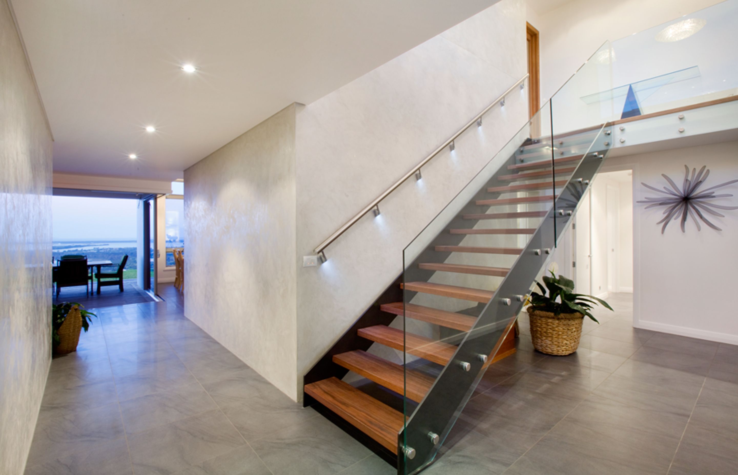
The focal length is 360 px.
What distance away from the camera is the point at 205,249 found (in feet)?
16.6

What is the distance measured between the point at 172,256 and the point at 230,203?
318 inches

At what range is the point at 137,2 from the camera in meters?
1.65

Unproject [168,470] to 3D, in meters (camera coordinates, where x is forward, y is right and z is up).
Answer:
(2.12, -1.19, -1.38)

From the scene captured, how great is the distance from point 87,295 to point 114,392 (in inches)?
265

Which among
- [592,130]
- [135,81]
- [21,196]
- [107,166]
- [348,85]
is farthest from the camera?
[107,166]

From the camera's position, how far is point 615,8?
6688mm

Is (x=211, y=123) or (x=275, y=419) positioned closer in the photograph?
(x=275, y=419)

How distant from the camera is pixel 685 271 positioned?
4.99 metres

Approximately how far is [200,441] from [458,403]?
174cm

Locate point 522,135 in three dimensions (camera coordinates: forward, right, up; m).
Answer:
(4.55, 1.96, 1.30)

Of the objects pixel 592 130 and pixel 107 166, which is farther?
pixel 107 166

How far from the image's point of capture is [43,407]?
290 centimetres

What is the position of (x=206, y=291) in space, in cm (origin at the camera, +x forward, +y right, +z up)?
(500, -226, -75)

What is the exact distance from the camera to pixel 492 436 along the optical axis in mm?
2424

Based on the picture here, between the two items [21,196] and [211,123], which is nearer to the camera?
[21,196]

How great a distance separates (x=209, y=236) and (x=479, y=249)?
3.65m

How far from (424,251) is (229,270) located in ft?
8.80

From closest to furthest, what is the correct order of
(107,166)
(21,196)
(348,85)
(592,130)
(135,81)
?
(21,196)
(135,81)
(348,85)
(592,130)
(107,166)

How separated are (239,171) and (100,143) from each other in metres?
1.81

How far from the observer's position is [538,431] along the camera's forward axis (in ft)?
8.13

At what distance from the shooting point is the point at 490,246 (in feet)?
9.64

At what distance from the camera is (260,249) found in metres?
3.49
